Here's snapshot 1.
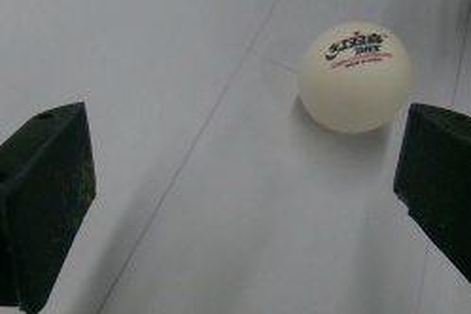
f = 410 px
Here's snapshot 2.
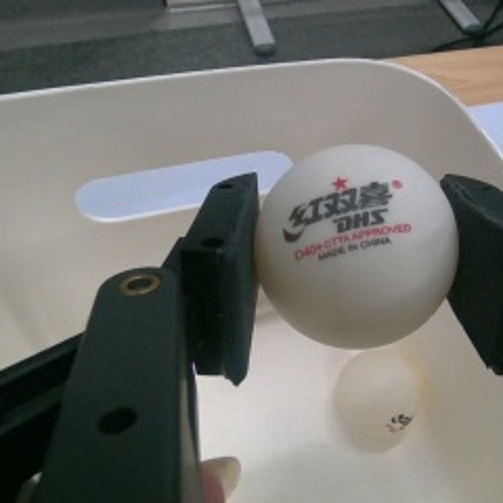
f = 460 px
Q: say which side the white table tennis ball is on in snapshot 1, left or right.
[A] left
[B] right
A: B
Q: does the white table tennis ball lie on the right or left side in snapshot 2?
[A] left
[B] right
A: B
